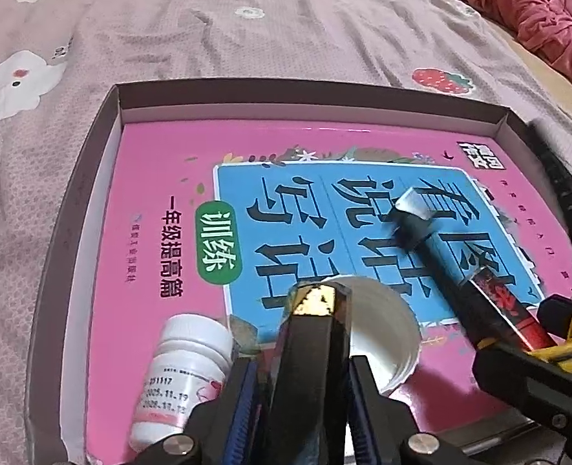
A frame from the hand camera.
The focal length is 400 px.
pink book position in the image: (154, 305)
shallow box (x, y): (75, 228)
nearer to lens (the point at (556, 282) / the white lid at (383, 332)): white lid at (383, 332)
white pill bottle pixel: (178, 384)
